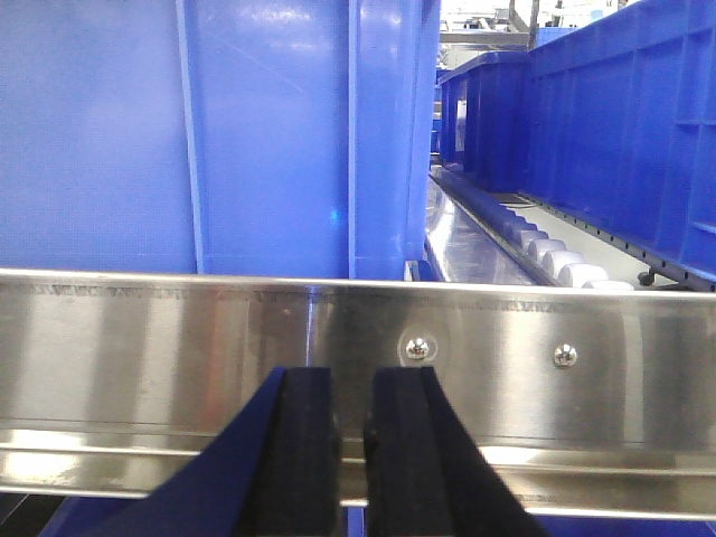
### What's the camera depth reading for pixel column 361, row 122?
22.8 centimetres

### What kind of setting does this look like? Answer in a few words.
An industrial conveyor or sorting area

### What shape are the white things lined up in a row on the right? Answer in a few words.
Round, like small wheels

### Guess how far the rail at column 169, row 337 is from the lens.
22.3 centimetres

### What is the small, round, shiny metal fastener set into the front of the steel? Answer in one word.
Screw

### Pick the nearer of pixel column 533, row 139 and the tall blue crate at column 225, row 134.
the tall blue crate at column 225, row 134

